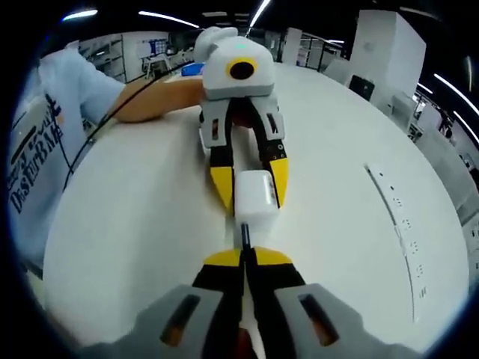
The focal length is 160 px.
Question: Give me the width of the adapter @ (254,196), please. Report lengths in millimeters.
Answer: I'd estimate 36 mm.

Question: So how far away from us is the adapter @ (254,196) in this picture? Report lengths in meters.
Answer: Its depth is about 0.136 m.

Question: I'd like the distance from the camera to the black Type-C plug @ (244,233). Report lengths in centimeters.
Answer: 13.0 cm.

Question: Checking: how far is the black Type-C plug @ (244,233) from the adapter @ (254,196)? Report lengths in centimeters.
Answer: Around 3.4 cm.

